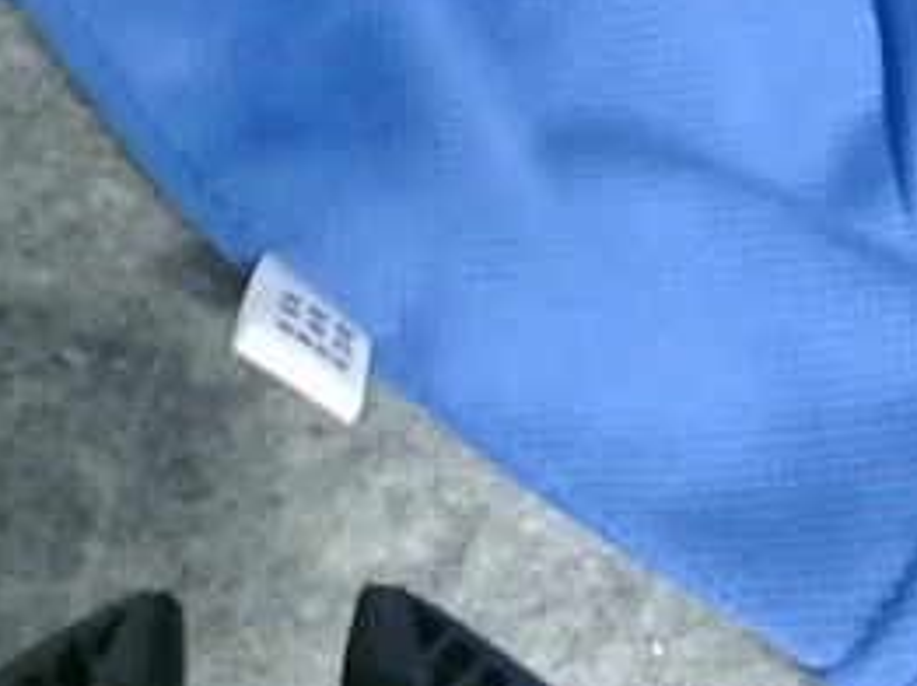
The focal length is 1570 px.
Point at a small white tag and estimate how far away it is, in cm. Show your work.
Location: (309, 334)
Edge pixels: (243, 298), (367, 377)
Apparent size = √((367 − 243)² + (377 − 298)²) = 147 px
Real size ≈ 1.6 cm
Distance = focal length × real size / apparent size = 1570 × 1.6 / 147 = 17.1 cm
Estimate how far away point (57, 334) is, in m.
0.17
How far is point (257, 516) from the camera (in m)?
0.17
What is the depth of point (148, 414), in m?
0.17
